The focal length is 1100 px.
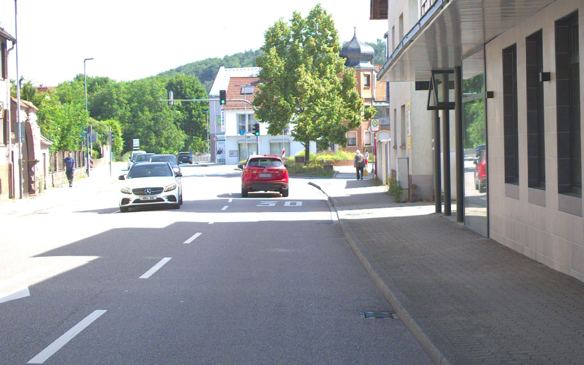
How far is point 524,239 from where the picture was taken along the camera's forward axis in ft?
51.0

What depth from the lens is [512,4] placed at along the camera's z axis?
497 inches

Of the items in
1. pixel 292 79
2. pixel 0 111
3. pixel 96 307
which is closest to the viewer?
pixel 96 307

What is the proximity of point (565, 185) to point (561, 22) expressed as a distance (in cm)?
192

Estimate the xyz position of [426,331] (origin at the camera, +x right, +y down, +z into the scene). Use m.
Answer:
(1.15, 1.27, 9.38)

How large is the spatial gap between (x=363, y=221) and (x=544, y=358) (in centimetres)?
1754

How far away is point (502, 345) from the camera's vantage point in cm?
842

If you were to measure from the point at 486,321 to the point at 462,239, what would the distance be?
8.63 metres

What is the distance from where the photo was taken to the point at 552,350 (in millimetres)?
8036

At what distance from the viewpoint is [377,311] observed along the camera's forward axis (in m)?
11.1

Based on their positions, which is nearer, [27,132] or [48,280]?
[48,280]

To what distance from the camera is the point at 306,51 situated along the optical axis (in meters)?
74.0

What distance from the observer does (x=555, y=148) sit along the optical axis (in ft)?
47.3

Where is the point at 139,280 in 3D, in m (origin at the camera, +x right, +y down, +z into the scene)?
(-1.96, 1.24, 14.06)

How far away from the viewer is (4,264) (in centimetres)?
1650

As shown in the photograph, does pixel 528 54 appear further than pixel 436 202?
No

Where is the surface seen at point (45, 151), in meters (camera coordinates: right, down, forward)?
(-11.68, -1.44, 51.81)

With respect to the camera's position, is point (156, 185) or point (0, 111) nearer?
point (156, 185)

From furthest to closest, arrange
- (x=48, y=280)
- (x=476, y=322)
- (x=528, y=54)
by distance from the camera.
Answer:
1. (x=528, y=54)
2. (x=48, y=280)
3. (x=476, y=322)

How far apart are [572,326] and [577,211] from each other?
337cm

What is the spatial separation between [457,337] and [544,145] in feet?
21.8

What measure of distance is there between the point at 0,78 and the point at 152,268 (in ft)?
89.4

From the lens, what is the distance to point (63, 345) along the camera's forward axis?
8.98 metres
